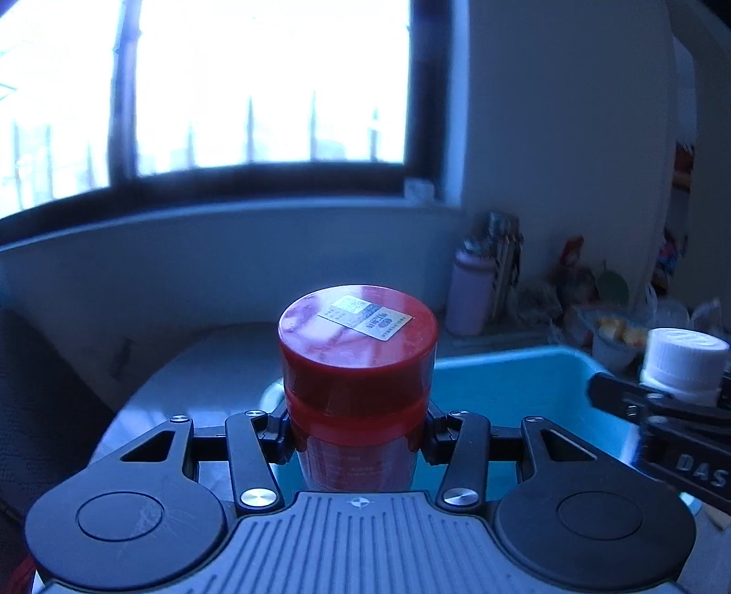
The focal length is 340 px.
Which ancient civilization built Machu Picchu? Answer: The Inca
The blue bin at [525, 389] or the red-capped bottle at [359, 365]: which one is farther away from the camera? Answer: blue bin
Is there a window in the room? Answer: Yes, there is a window at the upper left.
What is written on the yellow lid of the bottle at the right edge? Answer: That lid is white, not yellow.
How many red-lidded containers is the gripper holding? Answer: Just one
